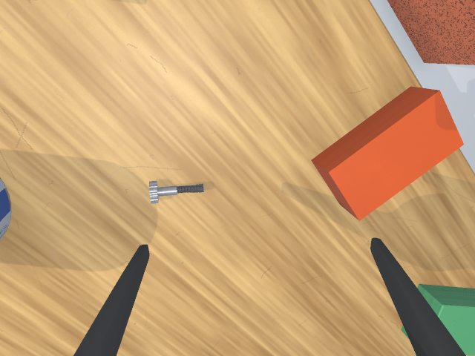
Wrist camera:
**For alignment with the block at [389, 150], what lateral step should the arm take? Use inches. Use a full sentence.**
Centering the tool tip on the block at [389, 150] calls for a sideways translation of 3.4 inches to the right.

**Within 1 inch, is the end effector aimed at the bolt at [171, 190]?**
no

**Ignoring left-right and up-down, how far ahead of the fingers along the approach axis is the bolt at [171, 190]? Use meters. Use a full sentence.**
The approach depth from the fingertips to the bolt at [171, 190] is about 0.093 meters.

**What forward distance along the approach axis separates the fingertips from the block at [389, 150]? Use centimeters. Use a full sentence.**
Depth-wise, along the approach, the block at [389, 150] lies in front of the fingers by 10.8 centimeters.

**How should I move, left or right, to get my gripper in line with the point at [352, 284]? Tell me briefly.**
Measured against the claw, the point at [352, 284] lies right.

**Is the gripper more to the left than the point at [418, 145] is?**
yes

